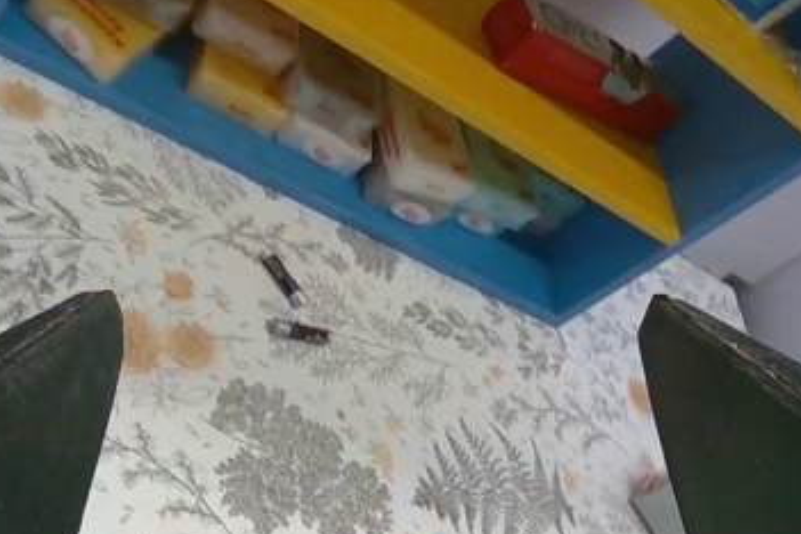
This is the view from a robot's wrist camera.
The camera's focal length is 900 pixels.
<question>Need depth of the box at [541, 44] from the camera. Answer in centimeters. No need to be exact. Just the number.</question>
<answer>62</answer>
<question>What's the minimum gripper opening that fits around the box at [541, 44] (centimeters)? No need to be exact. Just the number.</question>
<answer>5</answer>
